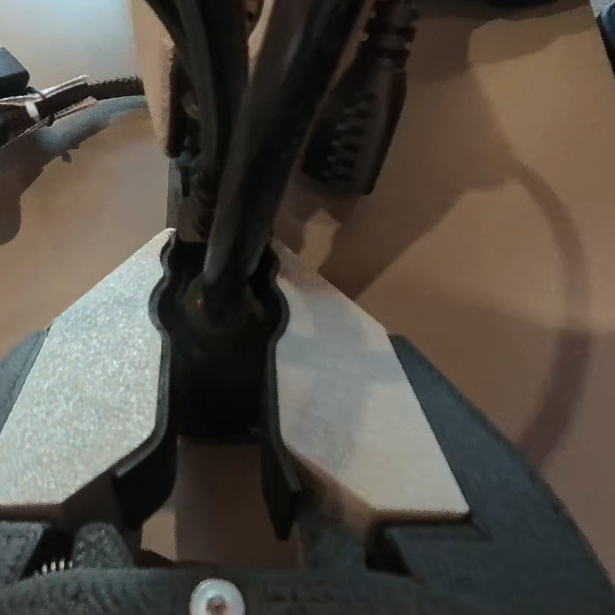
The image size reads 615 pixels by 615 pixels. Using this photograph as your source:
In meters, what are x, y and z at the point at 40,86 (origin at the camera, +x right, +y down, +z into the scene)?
(-0.139, -0.114, 0.210)

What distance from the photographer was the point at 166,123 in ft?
0.38

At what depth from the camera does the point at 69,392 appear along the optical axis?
2.96 inches

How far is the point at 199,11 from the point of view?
0.06 meters

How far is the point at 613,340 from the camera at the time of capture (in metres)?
0.19

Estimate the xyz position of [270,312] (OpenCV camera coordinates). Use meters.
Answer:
(-0.011, 0.001, 0.112)

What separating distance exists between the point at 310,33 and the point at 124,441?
2.43 inches

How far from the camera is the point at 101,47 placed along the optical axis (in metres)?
0.22

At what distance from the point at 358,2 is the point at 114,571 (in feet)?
0.23

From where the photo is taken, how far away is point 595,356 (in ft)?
0.60

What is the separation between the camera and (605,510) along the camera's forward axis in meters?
0.16

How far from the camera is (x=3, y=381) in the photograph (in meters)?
0.07

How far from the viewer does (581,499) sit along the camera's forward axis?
0.538 feet

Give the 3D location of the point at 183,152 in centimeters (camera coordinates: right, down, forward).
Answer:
(-3.5, -4.3, 12.0)
